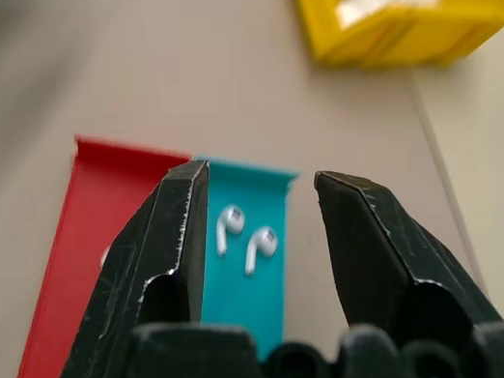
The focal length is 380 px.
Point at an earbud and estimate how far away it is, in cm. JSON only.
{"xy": [264, 241], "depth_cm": 24.5}
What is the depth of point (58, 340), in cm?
20.3
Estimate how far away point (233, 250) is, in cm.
24.4
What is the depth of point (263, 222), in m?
0.255
